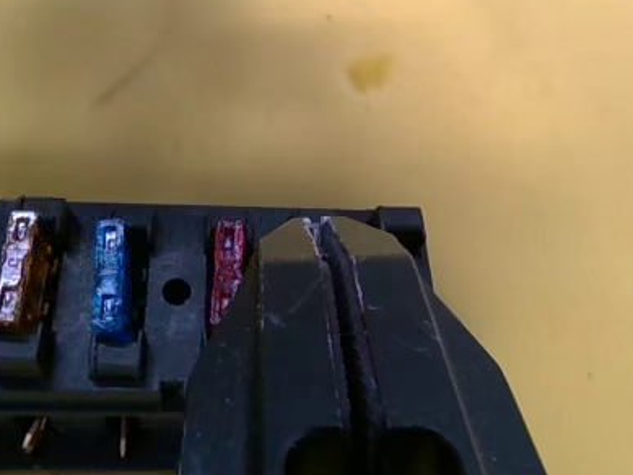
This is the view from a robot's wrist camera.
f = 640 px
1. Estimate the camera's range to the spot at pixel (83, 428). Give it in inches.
The depth is 4.3 in.
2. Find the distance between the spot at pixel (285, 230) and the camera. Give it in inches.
Somewhere near 3.8 in.
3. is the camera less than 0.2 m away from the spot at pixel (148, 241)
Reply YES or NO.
YES
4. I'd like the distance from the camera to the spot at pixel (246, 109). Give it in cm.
Close to 15.3 cm.
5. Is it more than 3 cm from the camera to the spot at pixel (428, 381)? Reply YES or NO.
YES
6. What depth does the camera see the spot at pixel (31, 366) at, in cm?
Around 9.6 cm.
